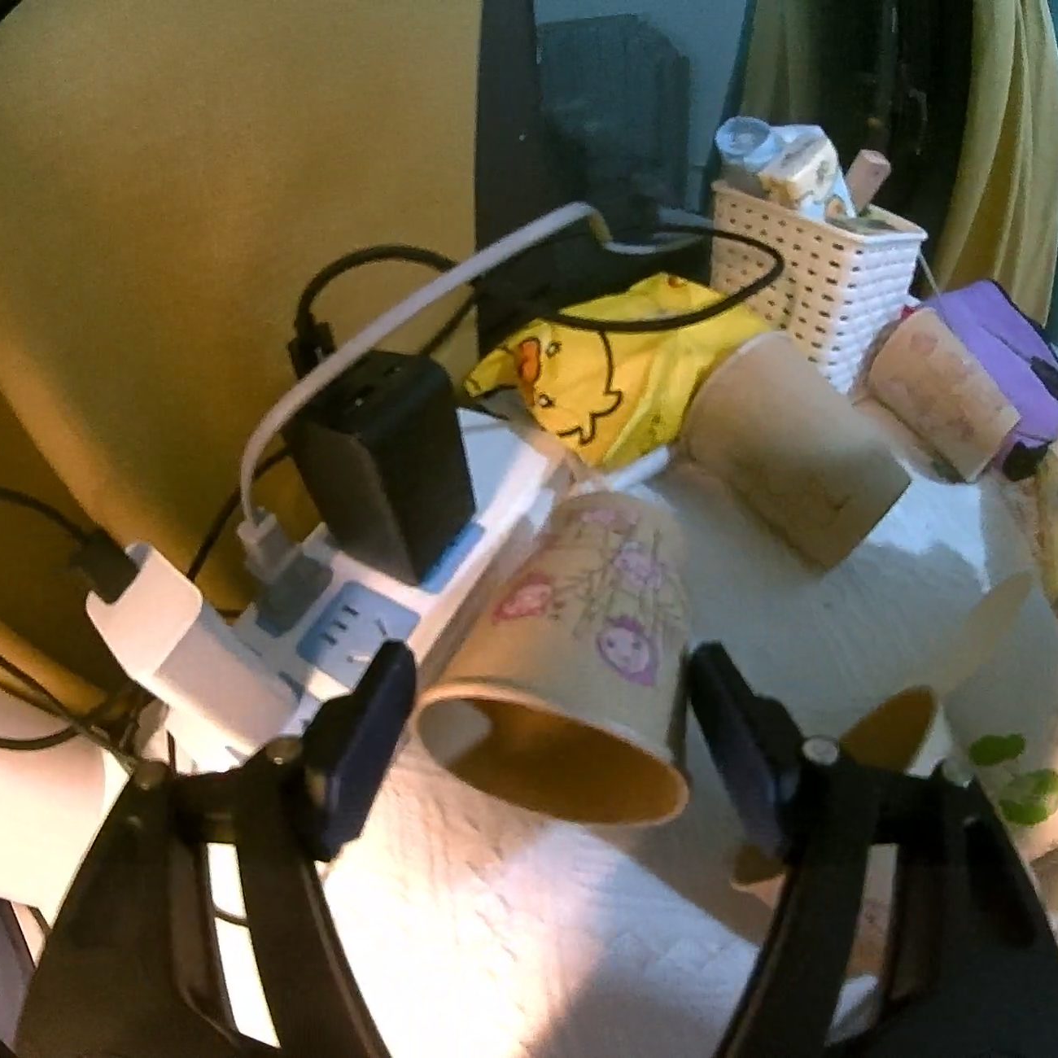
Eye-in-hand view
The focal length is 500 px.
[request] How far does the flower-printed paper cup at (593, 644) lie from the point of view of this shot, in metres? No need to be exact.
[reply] The z-distance from the camera to the flower-printed paper cup at (593, 644) is 0.10 metres.
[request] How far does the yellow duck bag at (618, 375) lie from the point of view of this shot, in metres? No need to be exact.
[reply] The z-distance from the camera to the yellow duck bag at (618, 375) is 0.17 metres.
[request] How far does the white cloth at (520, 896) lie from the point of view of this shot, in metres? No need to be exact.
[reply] The z-distance from the camera to the white cloth at (520, 896) is 0.12 metres.
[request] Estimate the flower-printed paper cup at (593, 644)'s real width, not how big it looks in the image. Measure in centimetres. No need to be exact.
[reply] The flower-printed paper cup at (593, 644) measures 5 centimetres across.
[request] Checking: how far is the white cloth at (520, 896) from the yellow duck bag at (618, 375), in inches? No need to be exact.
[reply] The distance separating the white cloth at (520, 896) and the yellow duck bag at (618, 375) is roughly 7 inches.
